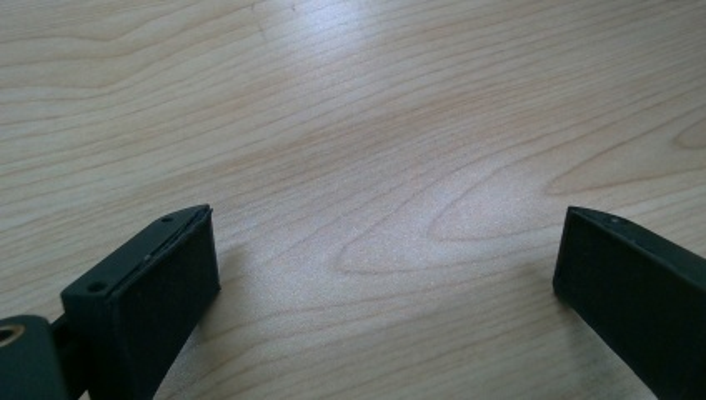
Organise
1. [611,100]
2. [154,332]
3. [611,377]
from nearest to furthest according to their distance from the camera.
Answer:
[154,332] → [611,377] → [611,100]

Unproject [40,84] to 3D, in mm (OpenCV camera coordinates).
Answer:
(-113, -42, 129)

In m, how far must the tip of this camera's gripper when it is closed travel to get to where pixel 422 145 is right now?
0.028

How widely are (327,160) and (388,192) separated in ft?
0.072

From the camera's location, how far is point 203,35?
0.140 metres

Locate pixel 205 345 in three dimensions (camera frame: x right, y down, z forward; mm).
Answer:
(-37, 37, 91)

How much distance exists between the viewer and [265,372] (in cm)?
8.8

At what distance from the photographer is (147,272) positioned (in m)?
0.061

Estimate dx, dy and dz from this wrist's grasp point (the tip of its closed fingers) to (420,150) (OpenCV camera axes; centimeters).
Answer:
(1.2, -2.3, 0.3)

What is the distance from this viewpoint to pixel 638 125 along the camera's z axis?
0.121 metres

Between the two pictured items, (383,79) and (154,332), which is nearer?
(154,332)

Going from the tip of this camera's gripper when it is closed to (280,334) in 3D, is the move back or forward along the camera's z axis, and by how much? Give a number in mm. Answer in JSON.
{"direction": "back", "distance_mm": 21}

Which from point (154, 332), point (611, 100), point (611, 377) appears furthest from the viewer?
point (611, 100)

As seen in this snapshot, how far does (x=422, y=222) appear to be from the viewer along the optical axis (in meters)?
0.106

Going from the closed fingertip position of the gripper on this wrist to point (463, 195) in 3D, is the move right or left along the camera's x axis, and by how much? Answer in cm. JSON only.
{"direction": "right", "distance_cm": 2.4}

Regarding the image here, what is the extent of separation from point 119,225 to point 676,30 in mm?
213

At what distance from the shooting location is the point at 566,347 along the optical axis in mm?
91

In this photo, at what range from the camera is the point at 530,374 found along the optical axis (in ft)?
0.289

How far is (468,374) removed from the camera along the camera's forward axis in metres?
0.088

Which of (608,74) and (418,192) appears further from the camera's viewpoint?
(608,74)

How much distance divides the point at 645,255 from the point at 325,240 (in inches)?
2.81

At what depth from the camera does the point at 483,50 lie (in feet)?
0.450

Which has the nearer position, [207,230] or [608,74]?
[207,230]

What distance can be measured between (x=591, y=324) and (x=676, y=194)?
0.218ft

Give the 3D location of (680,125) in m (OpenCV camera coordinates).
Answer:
(0.110, -0.025, 0.121)

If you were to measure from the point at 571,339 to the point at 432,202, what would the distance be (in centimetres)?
5.0

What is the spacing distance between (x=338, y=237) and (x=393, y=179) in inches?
1.00
